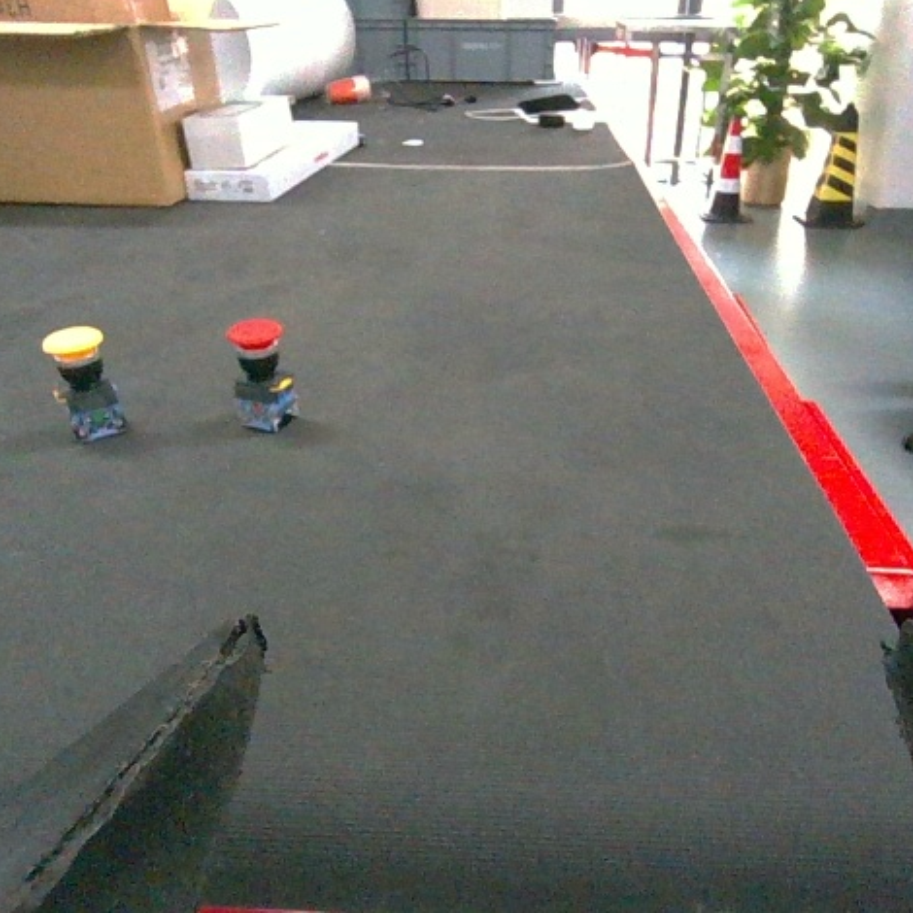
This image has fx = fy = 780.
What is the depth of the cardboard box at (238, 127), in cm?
116.4
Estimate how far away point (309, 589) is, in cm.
44.0
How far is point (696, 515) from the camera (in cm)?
50.6
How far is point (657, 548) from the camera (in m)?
0.476
